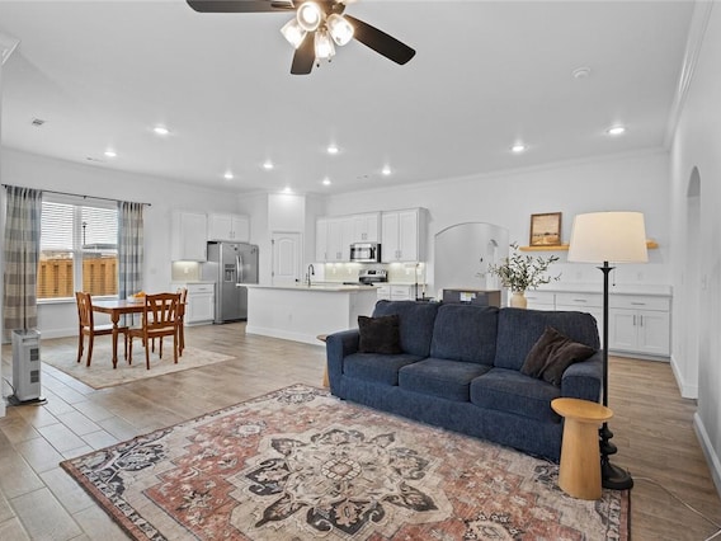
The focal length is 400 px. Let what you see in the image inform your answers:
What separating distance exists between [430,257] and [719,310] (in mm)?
5771

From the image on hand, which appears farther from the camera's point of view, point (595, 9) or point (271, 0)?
point (595, 9)

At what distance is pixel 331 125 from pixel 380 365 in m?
3.12

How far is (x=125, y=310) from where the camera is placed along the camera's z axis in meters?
4.93

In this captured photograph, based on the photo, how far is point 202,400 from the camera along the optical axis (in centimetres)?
374

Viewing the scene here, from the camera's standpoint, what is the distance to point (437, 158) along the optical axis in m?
6.30

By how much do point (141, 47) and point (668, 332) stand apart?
6.61m

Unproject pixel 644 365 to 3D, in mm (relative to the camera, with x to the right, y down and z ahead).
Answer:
(3684, 1225, 4995)

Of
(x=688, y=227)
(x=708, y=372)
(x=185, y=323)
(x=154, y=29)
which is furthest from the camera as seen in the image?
(x=185, y=323)

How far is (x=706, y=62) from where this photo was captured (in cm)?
265

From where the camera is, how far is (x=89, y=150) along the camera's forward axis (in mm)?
6273

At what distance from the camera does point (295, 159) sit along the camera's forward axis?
21.6ft

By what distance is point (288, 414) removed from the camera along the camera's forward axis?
11.0 feet

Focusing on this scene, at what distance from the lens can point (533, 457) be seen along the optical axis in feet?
8.43

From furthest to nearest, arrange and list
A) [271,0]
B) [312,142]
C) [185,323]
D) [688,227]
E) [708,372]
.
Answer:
[185,323], [312,142], [688,227], [708,372], [271,0]

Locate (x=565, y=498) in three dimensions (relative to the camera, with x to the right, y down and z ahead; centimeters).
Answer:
(112, 124, 212)

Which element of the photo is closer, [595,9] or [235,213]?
[595,9]

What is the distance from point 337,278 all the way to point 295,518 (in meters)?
7.72

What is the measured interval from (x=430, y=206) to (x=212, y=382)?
5.39 m

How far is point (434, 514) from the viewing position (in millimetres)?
1994

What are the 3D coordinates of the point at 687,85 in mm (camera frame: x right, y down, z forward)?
(2878, -1626, 3371)

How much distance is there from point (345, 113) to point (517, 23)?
86.8 inches

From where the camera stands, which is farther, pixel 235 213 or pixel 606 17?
pixel 235 213
